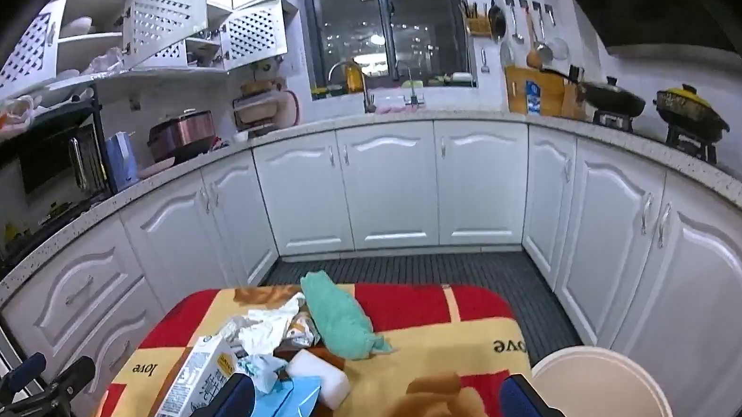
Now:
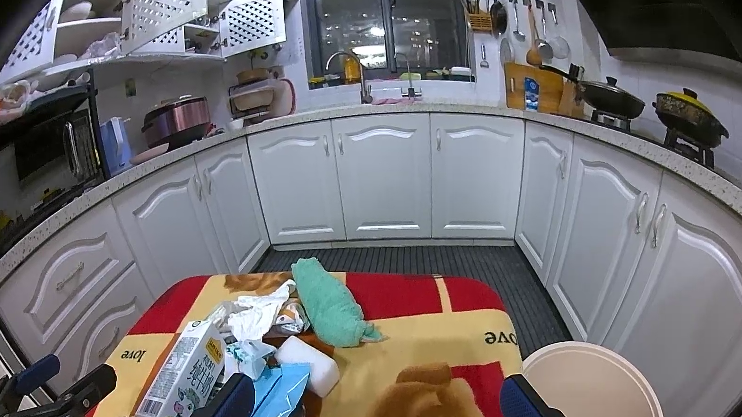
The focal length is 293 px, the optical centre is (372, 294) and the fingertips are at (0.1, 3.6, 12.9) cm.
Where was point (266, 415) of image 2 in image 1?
out of view
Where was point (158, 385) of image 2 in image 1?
[171, 400]
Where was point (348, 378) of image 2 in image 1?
[359, 391]
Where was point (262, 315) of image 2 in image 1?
[272, 329]
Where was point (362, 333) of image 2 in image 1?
[371, 345]
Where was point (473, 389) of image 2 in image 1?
[483, 398]
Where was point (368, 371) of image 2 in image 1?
[379, 383]
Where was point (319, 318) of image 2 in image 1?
[329, 331]
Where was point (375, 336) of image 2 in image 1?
[385, 348]
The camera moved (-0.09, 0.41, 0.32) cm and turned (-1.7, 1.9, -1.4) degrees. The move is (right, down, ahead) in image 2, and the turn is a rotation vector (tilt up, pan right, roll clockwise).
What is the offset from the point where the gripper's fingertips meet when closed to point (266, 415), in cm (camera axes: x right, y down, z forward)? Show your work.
Match in image 1: out of view, so can't triangulate
Depth ≈ 21.4 cm
Right of the camera ≈ -8.7 cm
Down from the camera ≈ 10.0 cm
From the fingertips = (right, down, depth) - fingertips = (-8.7, 10.0, 21.4) - (0.1, 3.6, 12.9) = (-8.8, 6.4, 8.5) cm
Between the fingers? no
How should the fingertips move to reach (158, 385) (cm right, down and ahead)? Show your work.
Match in image 1: (171, 400)
Lens distortion: too large to triangulate
Depth ≈ 18.8 cm
Right of the camera ≈ -17.9 cm
Down from the camera ≈ 7.7 cm
From the fingertips = (right, down, depth) - fingertips = (-17.9, 7.7, 18.8) - (0.1, 3.6, 12.9) = (-18.0, 4.1, 5.9) cm
Between the fingers? no
